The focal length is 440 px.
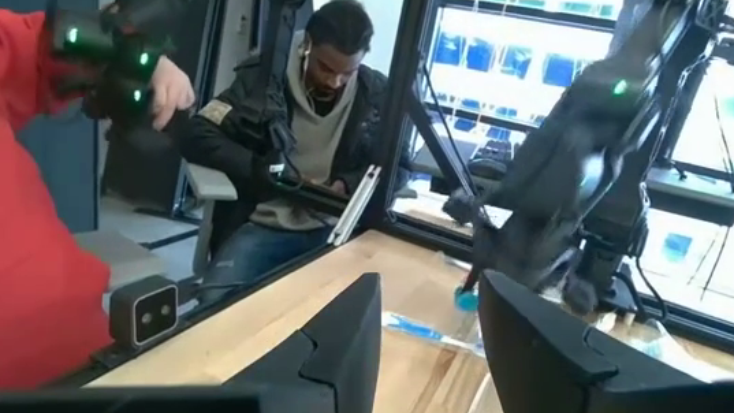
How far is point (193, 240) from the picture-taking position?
2.35 m

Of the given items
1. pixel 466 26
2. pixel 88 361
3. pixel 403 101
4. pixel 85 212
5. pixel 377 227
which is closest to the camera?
pixel 88 361

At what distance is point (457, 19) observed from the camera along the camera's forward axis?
3.14 meters

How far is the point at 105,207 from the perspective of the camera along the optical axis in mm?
2516

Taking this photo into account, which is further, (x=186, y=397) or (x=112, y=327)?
(x=112, y=327)

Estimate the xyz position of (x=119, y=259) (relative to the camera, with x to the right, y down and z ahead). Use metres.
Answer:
(-0.370, 0.079, 0.682)

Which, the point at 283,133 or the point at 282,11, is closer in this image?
the point at 282,11

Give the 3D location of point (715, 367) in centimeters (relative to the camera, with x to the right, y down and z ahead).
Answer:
(43.2, 19.9, 51.3)

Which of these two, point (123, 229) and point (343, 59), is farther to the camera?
point (123, 229)

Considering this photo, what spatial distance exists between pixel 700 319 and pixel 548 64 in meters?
2.80

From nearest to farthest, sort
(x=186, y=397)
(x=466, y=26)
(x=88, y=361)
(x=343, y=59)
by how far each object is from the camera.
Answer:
(x=186, y=397), (x=88, y=361), (x=343, y=59), (x=466, y=26)

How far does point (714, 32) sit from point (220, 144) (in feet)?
3.45

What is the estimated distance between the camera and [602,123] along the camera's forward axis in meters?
0.39

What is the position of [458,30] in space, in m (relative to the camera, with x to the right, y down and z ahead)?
(0.667, -1.271, 3.164)

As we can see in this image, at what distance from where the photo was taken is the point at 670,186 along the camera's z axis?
90.3 centimetres

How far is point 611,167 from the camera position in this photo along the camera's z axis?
38.7 centimetres

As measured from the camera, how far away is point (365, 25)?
121.4 cm

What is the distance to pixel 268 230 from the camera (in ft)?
4.03

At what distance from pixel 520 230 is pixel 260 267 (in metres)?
0.88

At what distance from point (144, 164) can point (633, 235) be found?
2575 mm

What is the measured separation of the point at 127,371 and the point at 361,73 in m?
1.17

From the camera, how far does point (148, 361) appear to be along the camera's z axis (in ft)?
1.22
